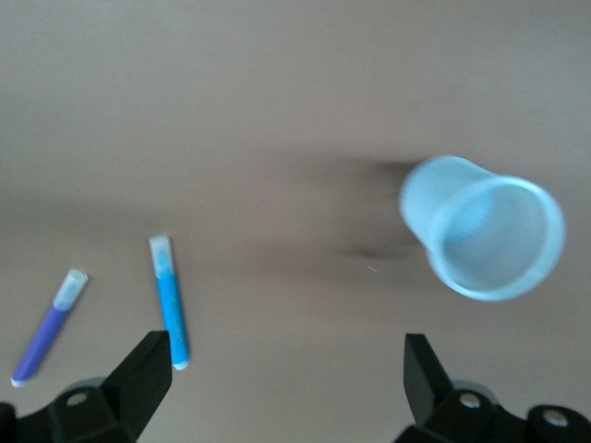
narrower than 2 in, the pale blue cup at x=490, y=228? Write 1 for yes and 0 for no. 0
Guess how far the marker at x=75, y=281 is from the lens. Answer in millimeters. 353 mm
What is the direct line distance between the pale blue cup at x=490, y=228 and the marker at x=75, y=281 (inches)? 14.6 in
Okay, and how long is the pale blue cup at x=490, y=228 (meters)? 0.126 m
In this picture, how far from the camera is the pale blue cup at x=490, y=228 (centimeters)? 34.4 cm
